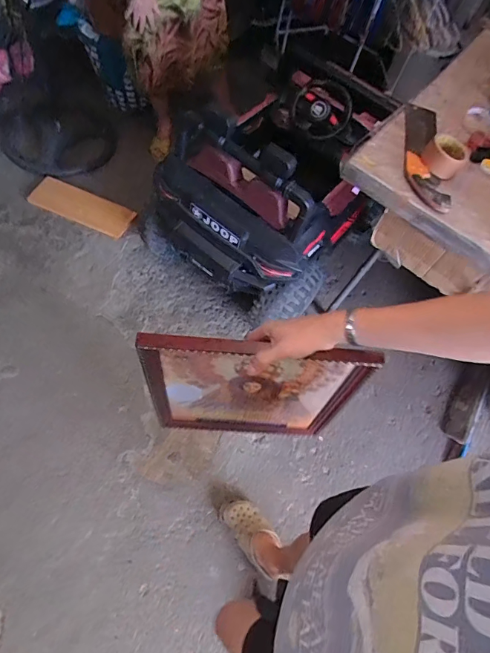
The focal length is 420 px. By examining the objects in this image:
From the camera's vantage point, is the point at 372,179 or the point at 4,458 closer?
the point at 372,179

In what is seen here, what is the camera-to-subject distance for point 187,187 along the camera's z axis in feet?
3.936

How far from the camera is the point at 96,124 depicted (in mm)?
1987

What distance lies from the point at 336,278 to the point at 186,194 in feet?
2.682

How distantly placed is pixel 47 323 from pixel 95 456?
1.669 ft

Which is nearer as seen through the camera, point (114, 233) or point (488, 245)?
point (488, 245)

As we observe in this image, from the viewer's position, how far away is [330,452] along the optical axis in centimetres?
143.1

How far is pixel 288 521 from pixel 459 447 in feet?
2.247

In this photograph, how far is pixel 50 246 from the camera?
5.276 feet

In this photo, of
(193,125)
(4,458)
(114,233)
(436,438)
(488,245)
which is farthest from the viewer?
(114,233)

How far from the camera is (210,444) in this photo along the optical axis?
4.431ft

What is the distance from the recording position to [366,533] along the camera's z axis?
0.474 m

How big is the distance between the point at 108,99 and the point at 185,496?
175.9 cm

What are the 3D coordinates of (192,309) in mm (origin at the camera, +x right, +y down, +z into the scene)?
(-199, -64, 1581)

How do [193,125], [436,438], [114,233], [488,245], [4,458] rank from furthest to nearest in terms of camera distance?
[114,233], [436,438], [4,458], [193,125], [488,245]

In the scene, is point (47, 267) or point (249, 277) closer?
point (249, 277)

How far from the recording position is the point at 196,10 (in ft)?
4.711

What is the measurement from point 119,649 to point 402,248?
1289 millimetres

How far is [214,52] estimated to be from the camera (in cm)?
165.0

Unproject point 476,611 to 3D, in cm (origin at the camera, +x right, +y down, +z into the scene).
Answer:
(14.4, 17.7, 25.9)

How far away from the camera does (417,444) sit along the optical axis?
1.535m

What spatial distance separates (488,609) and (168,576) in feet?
3.761

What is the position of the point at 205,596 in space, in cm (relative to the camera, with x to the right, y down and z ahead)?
(-11.3, 76.5, 118.0)
